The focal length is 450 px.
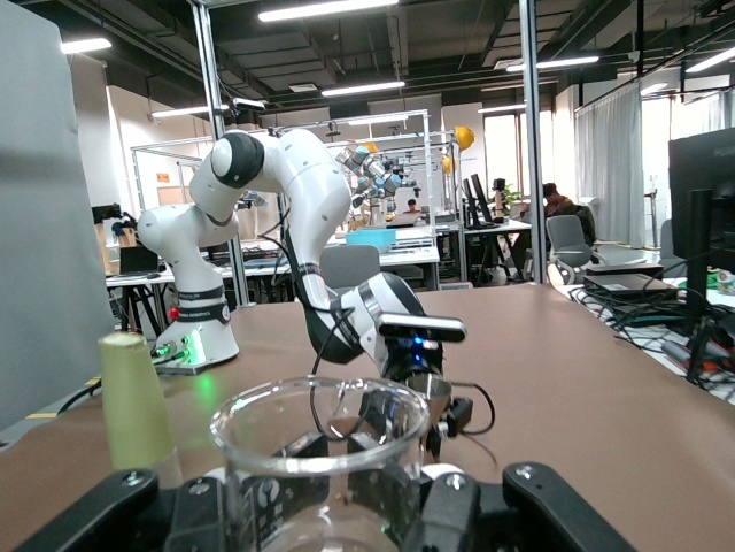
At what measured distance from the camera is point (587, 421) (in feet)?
2.236

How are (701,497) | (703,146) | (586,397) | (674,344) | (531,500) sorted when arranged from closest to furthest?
(531,500) → (701,497) → (586,397) → (674,344) → (703,146)

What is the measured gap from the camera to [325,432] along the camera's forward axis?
0.482 feet

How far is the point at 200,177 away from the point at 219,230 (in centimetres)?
17.8

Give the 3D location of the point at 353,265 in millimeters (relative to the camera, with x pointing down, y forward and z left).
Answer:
(-75, 2643, 101)

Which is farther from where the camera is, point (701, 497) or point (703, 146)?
point (703, 146)

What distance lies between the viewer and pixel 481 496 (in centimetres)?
10.7

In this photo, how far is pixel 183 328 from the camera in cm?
107.5

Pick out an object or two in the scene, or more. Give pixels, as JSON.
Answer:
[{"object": "beaker", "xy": [315, 453]}]

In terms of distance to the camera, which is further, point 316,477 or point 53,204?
point 53,204

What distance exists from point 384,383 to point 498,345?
964 millimetres

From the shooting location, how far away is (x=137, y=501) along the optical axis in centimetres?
9.8

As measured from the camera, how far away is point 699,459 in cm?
56.4

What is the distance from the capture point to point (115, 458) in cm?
51.4

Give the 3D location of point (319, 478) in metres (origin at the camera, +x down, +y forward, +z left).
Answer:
(0.046, 0.100, 0.011)

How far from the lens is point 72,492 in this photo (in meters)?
0.623

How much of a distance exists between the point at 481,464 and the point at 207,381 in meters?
0.658

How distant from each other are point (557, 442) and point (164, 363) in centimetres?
87.8
